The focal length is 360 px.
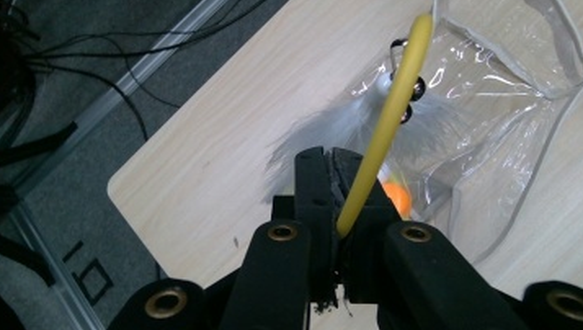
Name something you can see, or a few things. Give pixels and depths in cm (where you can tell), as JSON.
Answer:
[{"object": "feather", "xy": [343, 124]}, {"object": "pouch", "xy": [515, 69], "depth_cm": 47.1}, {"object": "yellow cord", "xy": [379, 128]}]

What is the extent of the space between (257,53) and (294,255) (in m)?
0.532

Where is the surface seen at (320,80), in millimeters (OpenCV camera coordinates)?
(44, -127, 533)

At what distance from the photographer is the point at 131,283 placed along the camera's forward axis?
1.231 m

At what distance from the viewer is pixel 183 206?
1.789 feet

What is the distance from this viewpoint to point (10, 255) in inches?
48.41

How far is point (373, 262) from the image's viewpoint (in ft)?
0.271

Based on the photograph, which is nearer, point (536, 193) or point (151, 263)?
point (536, 193)

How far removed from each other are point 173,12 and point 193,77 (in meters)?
0.292

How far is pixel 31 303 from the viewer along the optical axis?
1.294 metres

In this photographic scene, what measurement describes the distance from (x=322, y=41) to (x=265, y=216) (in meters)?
0.279

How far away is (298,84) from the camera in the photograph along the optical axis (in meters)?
0.539

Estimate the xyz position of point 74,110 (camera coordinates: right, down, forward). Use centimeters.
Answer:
(-84.9, -21.4, 138.8)

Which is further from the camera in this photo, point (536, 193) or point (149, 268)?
point (149, 268)

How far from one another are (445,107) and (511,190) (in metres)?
0.140

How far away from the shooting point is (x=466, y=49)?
49.2 centimetres

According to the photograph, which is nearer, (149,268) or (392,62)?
(392,62)

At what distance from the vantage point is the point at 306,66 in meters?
0.541
